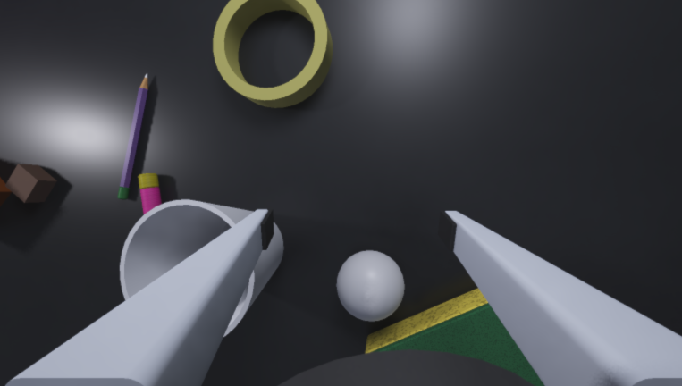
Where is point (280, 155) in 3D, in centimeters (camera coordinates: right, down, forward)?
(-5.3, -3.3, 27.2)

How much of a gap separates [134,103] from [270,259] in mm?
208

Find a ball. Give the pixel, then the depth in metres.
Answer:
[370, 285], 0.212 metres

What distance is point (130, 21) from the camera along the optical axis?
0.292 metres

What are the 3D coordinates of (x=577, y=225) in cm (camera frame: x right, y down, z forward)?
(17.8, 2.4, 23.7)

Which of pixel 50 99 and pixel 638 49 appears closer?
pixel 638 49

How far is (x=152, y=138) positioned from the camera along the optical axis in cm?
29.0

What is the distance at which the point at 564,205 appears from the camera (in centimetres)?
23.8

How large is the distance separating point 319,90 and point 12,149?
32.1 centimetres

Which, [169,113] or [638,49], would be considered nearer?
[638,49]

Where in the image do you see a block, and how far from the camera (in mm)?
[30, 183], 291 mm

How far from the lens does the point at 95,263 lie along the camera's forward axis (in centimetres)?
30.1

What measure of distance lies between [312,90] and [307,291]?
0.560ft

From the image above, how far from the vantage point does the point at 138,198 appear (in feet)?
0.962

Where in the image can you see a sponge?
[458,335]

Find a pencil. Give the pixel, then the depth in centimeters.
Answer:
(133,139), 28.5 centimeters

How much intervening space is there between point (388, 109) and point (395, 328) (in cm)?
17.6

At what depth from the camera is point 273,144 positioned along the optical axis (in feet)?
0.894

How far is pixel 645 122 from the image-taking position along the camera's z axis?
0.229 metres

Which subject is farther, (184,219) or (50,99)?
(50,99)

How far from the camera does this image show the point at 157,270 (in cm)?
21.8
